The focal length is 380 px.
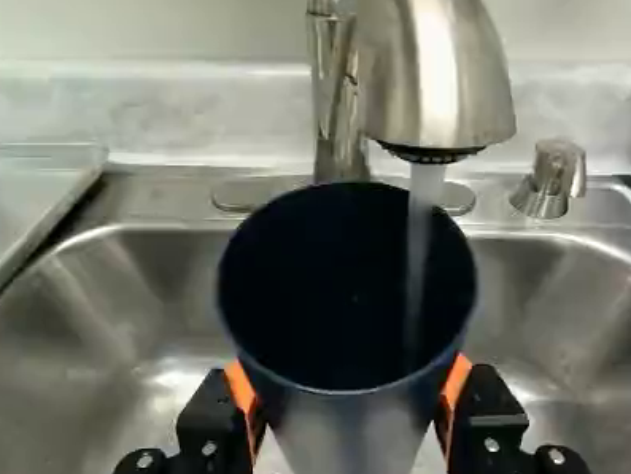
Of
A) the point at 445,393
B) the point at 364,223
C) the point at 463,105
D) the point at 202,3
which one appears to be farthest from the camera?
the point at 202,3

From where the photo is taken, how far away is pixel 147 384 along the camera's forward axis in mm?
440

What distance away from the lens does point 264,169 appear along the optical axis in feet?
1.43

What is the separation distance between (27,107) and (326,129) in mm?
351

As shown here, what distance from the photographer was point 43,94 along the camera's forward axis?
1.459ft

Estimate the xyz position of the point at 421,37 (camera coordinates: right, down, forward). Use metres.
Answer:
(0.033, -0.060, 0.120)

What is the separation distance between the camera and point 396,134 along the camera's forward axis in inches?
4.62

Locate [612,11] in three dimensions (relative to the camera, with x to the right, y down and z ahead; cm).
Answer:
(27.6, -20.9, 34.9)

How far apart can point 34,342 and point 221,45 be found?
328 mm

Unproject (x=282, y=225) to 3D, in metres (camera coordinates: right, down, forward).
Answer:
(-0.013, -0.004, 0.159)

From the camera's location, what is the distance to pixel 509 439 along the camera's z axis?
4.37 inches

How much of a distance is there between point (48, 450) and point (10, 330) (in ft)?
0.38

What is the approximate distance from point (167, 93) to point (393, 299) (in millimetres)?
363

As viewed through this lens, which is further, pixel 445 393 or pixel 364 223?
pixel 364 223

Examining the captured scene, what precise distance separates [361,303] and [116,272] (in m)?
0.30

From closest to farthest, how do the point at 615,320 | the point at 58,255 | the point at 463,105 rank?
the point at 463,105 → the point at 615,320 → the point at 58,255

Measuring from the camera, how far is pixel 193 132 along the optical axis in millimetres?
449

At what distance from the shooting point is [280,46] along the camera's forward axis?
0.41 metres

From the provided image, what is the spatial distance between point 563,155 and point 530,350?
204mm

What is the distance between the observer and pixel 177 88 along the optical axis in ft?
1.40

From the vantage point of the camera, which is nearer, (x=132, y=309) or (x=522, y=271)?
(x=522, y=271)

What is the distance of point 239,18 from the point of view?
400 millimetres
